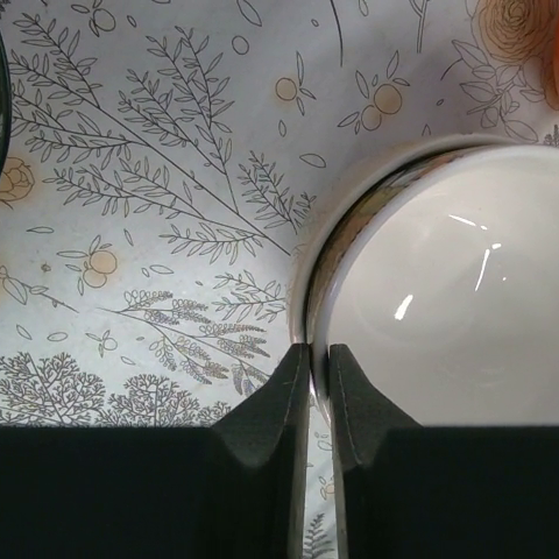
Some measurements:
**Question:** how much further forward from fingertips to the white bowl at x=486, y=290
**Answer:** 1.8 inches.

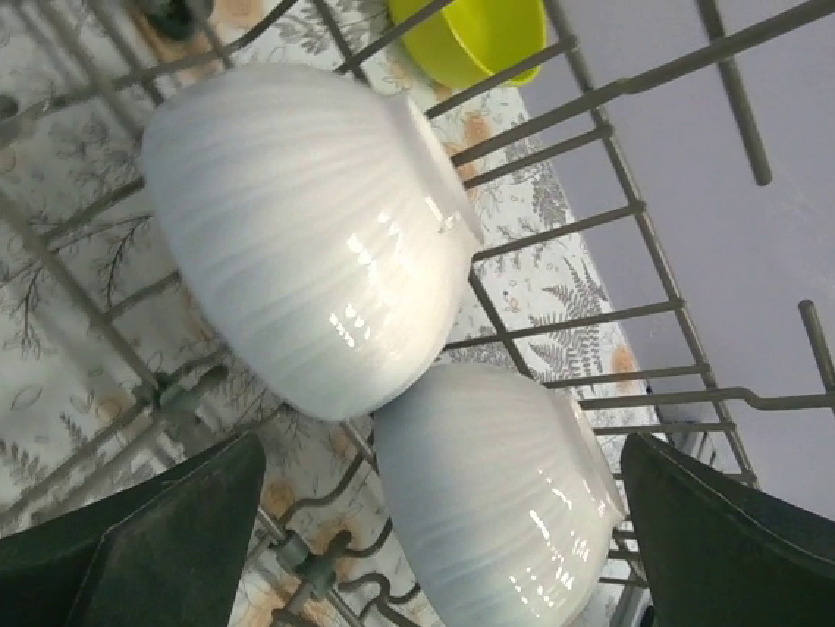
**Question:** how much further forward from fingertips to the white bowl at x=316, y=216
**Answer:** 1.8 inches.

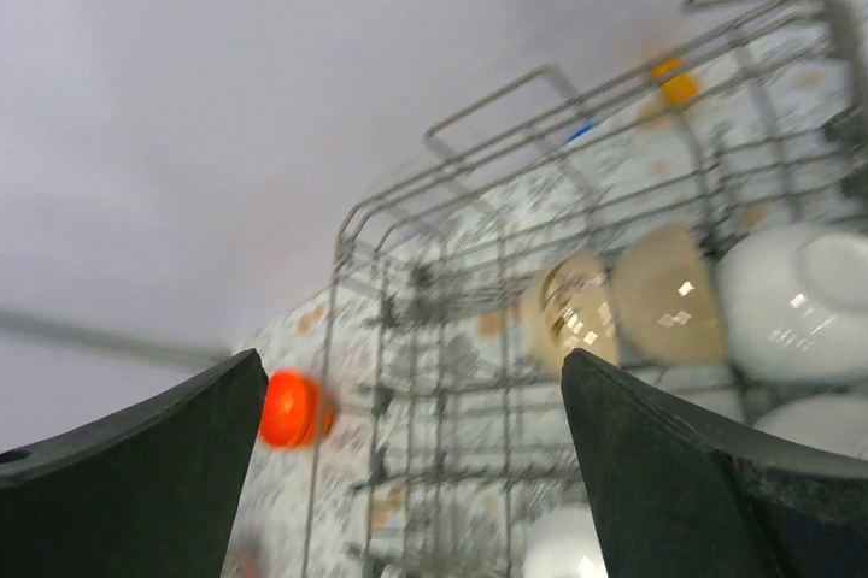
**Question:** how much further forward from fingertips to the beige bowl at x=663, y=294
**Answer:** 6.2 inches.

